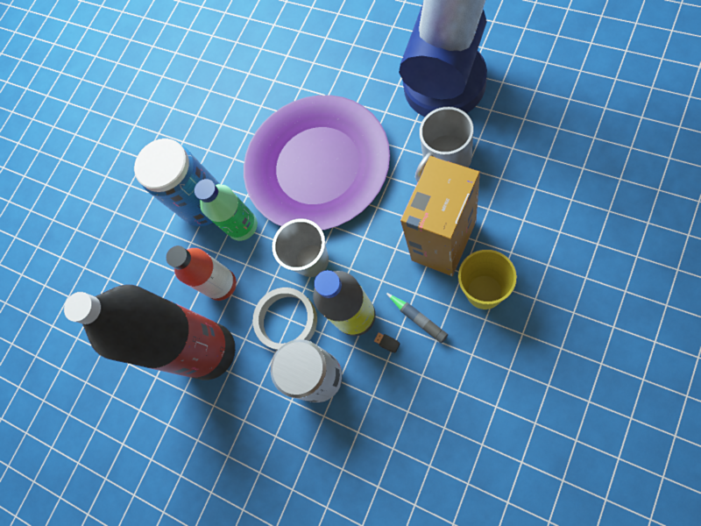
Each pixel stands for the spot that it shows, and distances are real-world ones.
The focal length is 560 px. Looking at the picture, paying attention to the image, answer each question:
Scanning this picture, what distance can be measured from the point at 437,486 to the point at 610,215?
45.1cm

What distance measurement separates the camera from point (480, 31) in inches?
31.71

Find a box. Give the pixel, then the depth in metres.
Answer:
[441, 215], 0.673 metres

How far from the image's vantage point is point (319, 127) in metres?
0.930

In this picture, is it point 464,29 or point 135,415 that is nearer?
point 464,29

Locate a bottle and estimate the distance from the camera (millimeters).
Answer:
(152,332), 624 millimeters

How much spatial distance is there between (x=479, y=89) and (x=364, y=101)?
0.190 meters

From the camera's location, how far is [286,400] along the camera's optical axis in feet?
2.656

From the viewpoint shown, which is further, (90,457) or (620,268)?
(90,457)

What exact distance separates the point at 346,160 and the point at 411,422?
16.43 inches

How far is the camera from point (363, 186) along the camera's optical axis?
2.872 ft

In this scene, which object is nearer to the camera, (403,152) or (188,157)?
(188,157)

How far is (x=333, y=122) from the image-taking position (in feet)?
3.033

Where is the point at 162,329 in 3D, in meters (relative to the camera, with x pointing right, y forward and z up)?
(-0.216, 0.640, -0.076)

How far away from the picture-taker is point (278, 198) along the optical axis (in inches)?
35.41

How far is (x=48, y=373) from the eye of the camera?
0.894m

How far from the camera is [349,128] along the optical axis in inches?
36.02

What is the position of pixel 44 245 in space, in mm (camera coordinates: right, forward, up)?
(-533, 969, 31)

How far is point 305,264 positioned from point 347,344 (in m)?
0.141
